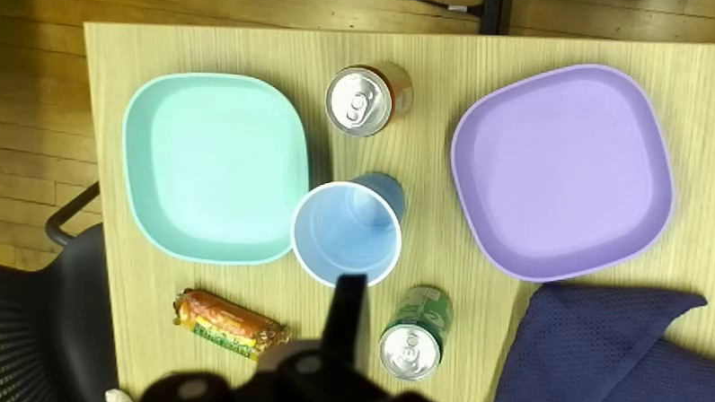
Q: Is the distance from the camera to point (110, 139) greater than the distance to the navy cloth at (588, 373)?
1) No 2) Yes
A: 2) Yes
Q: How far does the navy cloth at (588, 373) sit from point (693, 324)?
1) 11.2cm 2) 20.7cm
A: 1) 11.2cm
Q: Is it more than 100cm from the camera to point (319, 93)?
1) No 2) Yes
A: 1) No
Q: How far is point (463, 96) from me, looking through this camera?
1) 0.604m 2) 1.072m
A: 1) 0.604m
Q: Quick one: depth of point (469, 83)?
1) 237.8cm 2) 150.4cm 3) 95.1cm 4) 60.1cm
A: 4) 60.1cm
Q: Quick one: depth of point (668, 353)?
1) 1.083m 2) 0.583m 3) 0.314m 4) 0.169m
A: 2) 0.583m
